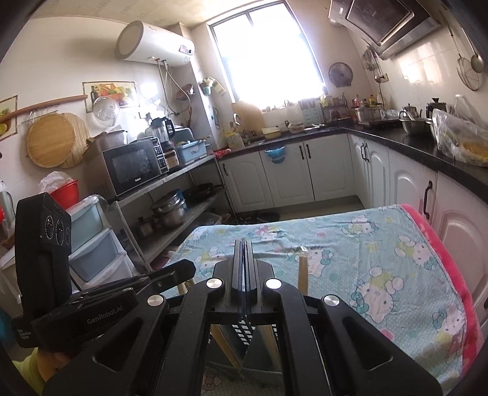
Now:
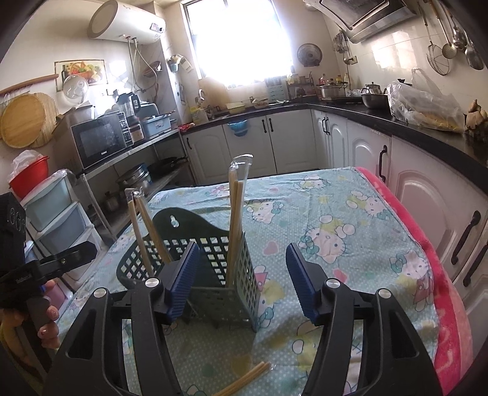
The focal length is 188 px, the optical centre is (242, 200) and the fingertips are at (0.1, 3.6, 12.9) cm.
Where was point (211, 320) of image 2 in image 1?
[258, 382]
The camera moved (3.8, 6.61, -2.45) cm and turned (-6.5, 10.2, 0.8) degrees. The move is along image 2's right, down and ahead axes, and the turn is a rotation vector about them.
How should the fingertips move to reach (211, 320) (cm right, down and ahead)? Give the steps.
Same point in image 1: (258, 382)
Lens distortion: too large to triangulate
Depth ≈ 22.2 cm
Right of the camera ≈ -4.4 cm
Down from the camera ≈ 16.9 cm
From the fingertips = (right, down, depth) - fingertips = (-4.4, 16.9, 22.2) - (0.1, 3.6, 12.9) = (-4.5, 13.3, 9.3) cm
Is that point where the fingertips would close? no
